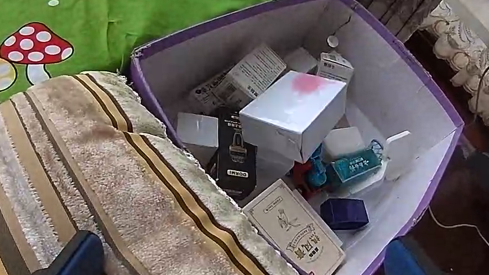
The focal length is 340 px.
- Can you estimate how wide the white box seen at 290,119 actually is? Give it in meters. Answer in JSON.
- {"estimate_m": 0.069}
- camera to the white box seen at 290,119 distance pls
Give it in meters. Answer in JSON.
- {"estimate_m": 0.291}
